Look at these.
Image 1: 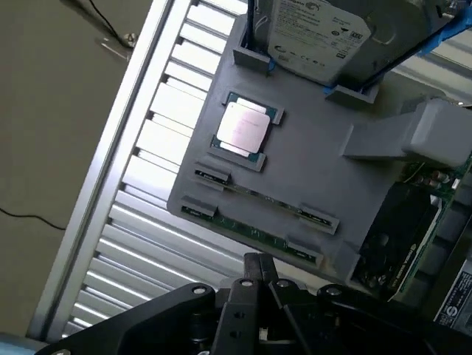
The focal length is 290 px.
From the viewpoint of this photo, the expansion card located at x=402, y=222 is 23cm away.
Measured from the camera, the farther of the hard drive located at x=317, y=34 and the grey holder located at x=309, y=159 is the grey holder.
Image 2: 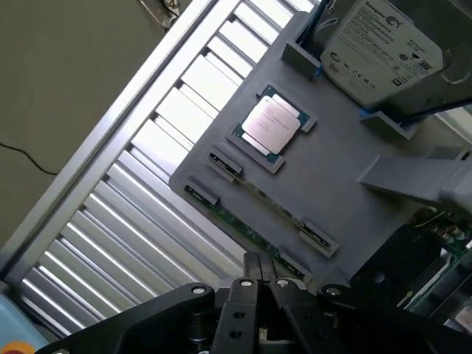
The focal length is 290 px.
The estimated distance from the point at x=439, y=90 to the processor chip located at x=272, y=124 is 12cm.
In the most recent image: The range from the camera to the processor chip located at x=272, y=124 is 26cm.
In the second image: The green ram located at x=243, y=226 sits 27cm from the camera.
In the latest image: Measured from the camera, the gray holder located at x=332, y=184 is 28cm away.
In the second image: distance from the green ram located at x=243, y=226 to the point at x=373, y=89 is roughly 16cm
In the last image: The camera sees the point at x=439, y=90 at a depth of 18cm.
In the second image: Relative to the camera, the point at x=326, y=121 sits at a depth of 27cm.
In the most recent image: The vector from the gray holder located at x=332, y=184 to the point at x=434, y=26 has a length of 16cm.
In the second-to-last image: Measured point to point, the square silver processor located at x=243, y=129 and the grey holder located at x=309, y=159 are 7cm apart.
